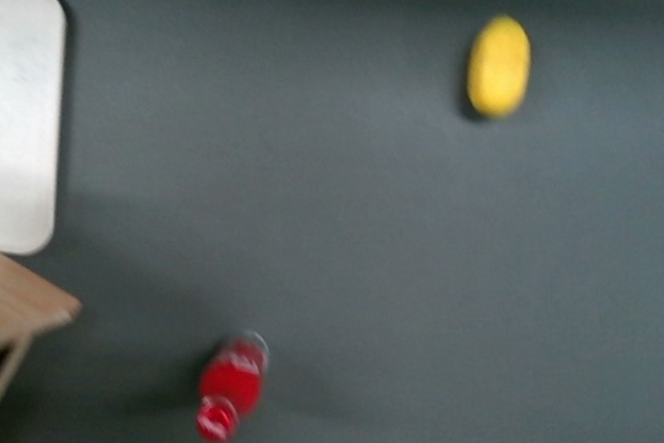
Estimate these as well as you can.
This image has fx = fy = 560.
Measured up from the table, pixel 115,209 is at 0 mm.
